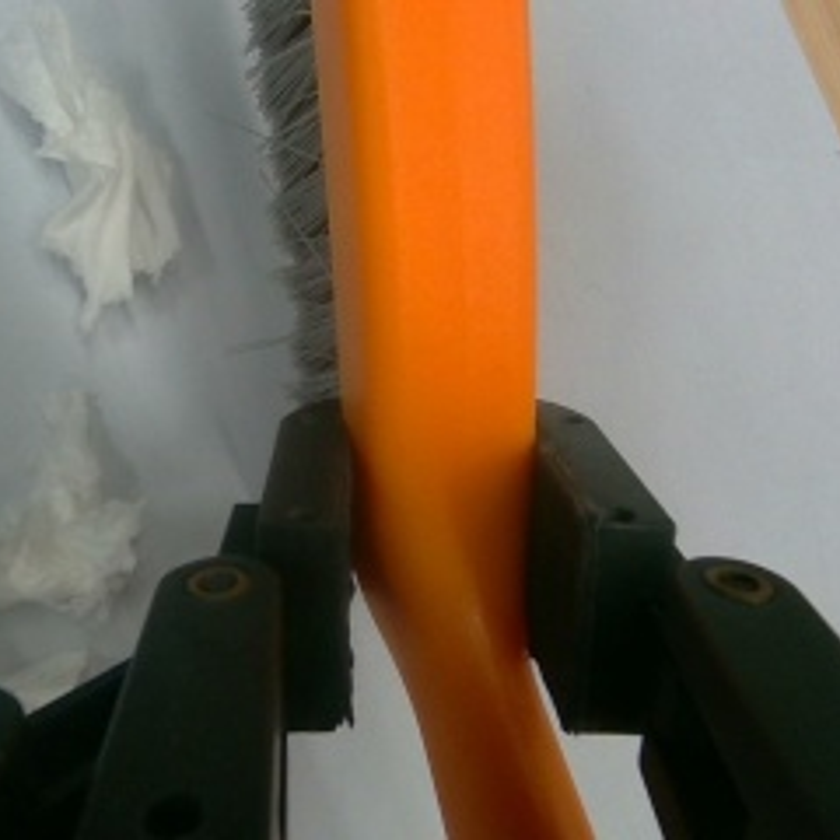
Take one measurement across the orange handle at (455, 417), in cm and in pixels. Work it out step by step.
Actual size ≈ 2.2 cm
Edge pixels: (351, 426), (532, 412)
Size in pixels = √((532 − 351)² + (426 − 412)²) = 182 px
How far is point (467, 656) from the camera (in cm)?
9.1
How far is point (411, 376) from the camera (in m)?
0.087
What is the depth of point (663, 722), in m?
0.073
